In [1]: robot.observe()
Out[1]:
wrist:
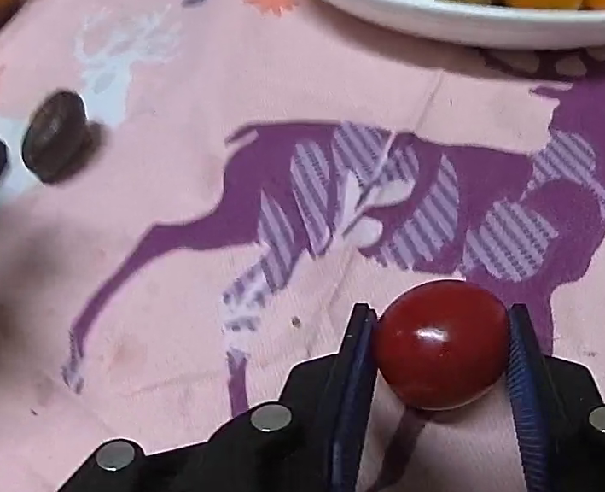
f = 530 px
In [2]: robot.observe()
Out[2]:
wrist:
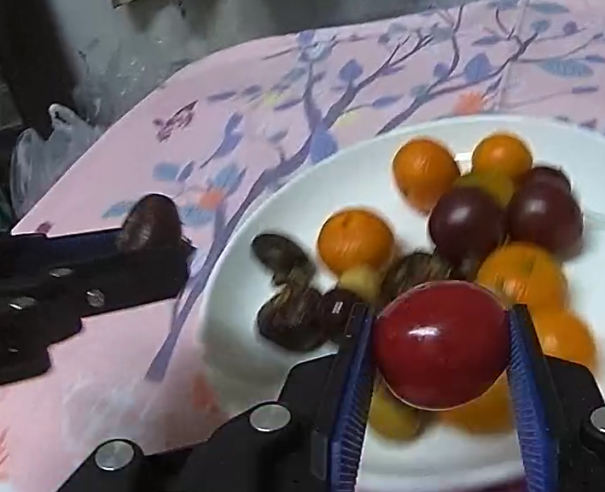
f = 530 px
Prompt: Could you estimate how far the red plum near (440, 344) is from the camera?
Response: 108 mm.

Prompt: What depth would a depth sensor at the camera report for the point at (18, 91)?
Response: 1426 mm.

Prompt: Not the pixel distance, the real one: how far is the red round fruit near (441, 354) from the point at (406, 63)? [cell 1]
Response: 143 mm.

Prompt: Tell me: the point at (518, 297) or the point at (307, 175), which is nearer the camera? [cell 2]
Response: The point at (518, 297).

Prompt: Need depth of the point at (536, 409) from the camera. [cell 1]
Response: 79 mm.

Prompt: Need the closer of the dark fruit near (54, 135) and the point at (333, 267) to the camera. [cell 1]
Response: The point at (333, 267).

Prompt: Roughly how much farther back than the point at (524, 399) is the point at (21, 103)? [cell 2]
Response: 1358 mm.

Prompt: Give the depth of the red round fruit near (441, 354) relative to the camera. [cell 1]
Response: 108 mm.

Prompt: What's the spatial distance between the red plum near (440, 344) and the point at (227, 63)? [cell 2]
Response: 634 mm.

